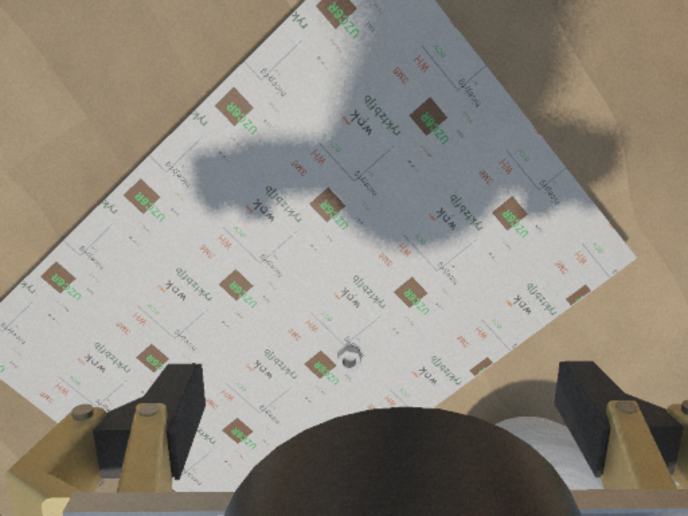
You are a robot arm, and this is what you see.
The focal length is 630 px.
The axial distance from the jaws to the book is 99 mm.
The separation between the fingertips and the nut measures 111 mm.
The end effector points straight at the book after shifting 21 mm left and 6 mm up.
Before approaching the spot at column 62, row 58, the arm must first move 120 mm left and 78 mm up.
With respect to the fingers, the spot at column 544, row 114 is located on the right.
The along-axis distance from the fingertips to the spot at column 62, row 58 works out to 114 mm.
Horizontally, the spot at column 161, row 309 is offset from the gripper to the left.
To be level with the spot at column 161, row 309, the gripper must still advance 99 mm.
